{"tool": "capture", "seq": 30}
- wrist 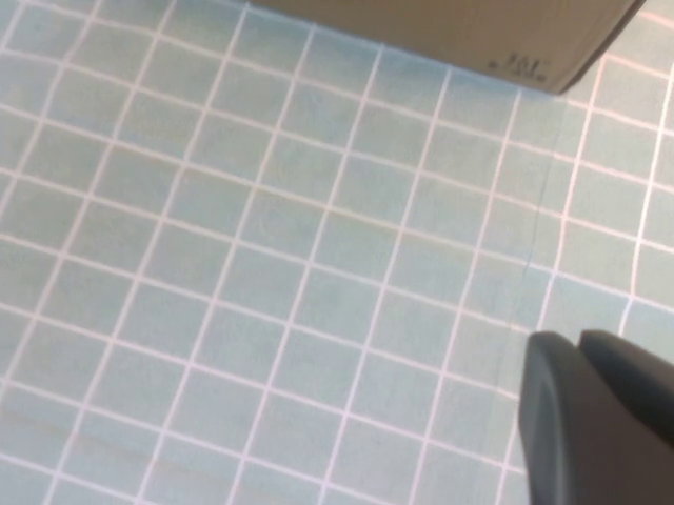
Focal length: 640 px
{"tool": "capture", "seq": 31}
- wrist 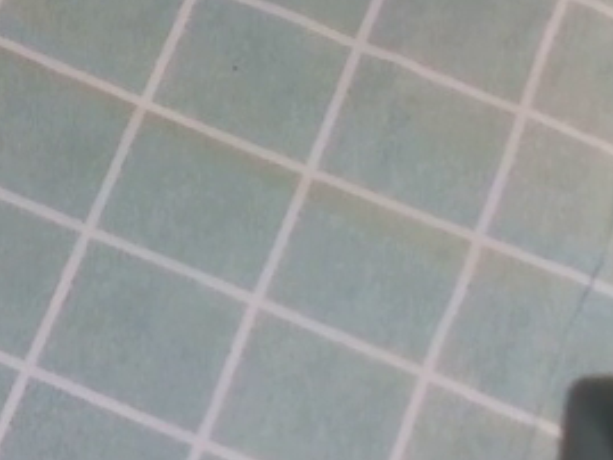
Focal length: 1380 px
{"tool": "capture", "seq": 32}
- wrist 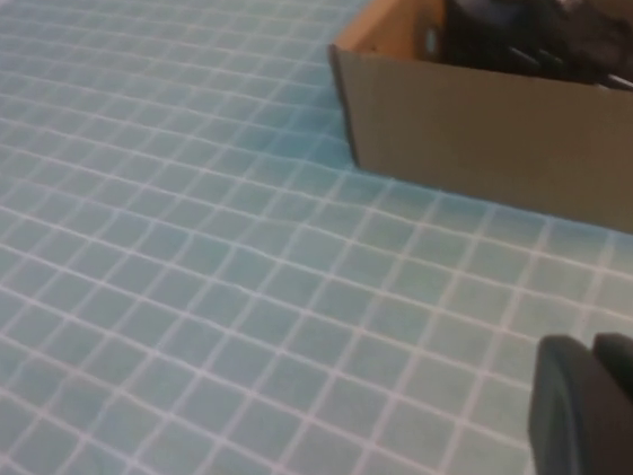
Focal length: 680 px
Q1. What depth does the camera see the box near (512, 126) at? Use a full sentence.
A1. Seen from the camera, the box near (512, 126) lies at a depth of 51.6 centimetres.

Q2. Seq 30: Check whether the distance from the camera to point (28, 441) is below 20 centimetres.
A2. no

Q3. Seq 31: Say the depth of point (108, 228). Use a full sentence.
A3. Along the camera's viewing axis, point (108, 228) is 36.5 centimetres out.

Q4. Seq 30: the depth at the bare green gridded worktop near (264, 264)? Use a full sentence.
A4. The distance from the camera to the bare green gridded worktop near (264, 264) comes out to 39.6 centimetres.

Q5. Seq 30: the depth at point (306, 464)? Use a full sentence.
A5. From where the picture was taken, point (306, 464) is about 36.7 centimetres away.

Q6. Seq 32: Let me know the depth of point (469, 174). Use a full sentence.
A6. The distance between the lens and point (469, 174) is 57.7 centimetres.

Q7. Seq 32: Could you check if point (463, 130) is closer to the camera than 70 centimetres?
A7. yes

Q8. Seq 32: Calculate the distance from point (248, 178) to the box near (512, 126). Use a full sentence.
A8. The direct distance between point (248, 178) and the box near (512, 126) works out to 26.9 centimetres.

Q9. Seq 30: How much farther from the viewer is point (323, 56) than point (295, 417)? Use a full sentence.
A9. From the viewpoint, point (323, 56) is farther than point (295, 417) by approximately 6.2 centimetres.

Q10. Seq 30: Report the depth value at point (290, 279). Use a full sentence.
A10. From the lens, point (290, 279) is about 39.4 centimetres away.

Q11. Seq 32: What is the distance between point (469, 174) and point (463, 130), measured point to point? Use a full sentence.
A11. Point (469, 174) and point (463, 130) sit about 4.8 centimetres from each other.

